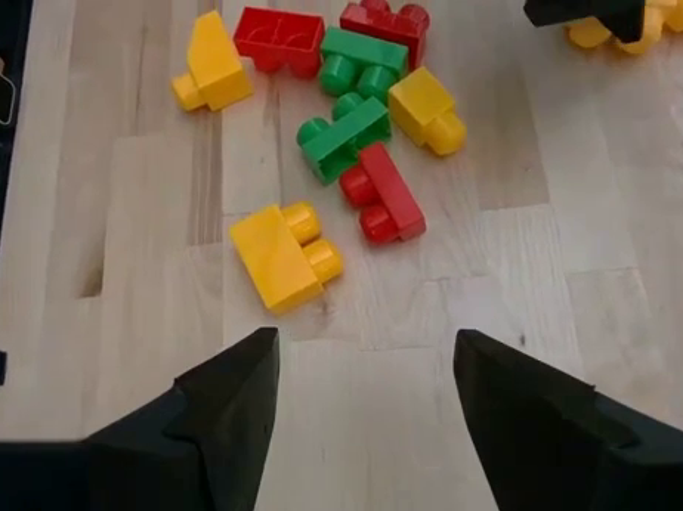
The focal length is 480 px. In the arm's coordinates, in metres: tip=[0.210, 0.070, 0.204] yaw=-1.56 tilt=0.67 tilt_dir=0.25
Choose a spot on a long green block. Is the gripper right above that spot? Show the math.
Long green block: pixel (365, 61)
Where the gripper would land: (404, 384)
Gap right in the image: about -0.017 m
Gap up in the image: about 0.225 m
Image right, in the arm's axes = (cos(yaw), sin(yaw)) = (cos(-1.56), sin(-1.56)) = (0.011, -1.000)
Image up, in the arm's axes = (-sin(yaw), cos(yaw)) = (1.000, 0.011)
Move = gap right * image right + gap up * image up = -0.017 * (0.011, -1.000) + 0.225 * (1.000, 0.011) = (0.225, 0.019) m
Goal = tip + move = (0.210, 0.070) + (0.225, 0.019) = (0.435, 0.089) m
Distance to move = sqrt(0.225^2 + 0.019^2) = 0.226 m
Lined up (within 0.02 m)? 0.226 >= 0.02, so no
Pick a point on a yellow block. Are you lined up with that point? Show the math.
Yellow block: pixel (215, 84)
Where the gripper would land: (404, 384)
Gap right in the image: about -0.130 m
Gap up in the image: about 0.219 m
Image right, in the arm's axes = (cos(yaw), sin(yaw)) = (cos(-1.56), sin(-1.56)) = (0.011, -1.000)
Image up, in the arm's axes = (-sin(yaw), cos(yaw)) = (1.000, 0.011)
Move = gap right * image right + gap up * image up = -0.130 * (0.011, -1.000) + 0.219 * (1.000, 0.011) = (0.218, 0.132) m
Goal = tip + move = (0.210, 0.070) + (0.218, 0.132) = (0.428, 0.202) m
Distance to move = sqrt(0.218^2 + 0.132^2) = 0.255 m
Lined up (within 0.02 m)? 0.255 >= 0.02, so no
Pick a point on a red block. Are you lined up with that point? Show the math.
Red block: pixel (376, 191)
Where the gripper would land: (404, 384)
Gap right in the image: about -0.013 m
Gap up in the image: about 0.125 m
Image right, in the arm's axes = (cos(yaw), sin(yaw)) = (cos(-1.56), sin(-1.56)) = (0.011, -1.000)
Image up, in the arm's axes = (-sin(yaw), cos(yaw)) = (1.000, 0.011)
Move = gap right * image right + gap up * image up = -0.013 * (0.011, -1.000) + 0.125 * (1.000, 0.011) = (0.125, 0.014) m
Goal = tip + move = (0.210, 0.070) + (0.125, 0.014) = (0.335, 0.084) m
Distance to move = sqrt(0.125^2 + 0.014^2) = 0.126 m
Lined up (within 0.02 m)? 0.126 >= 0.02, so no
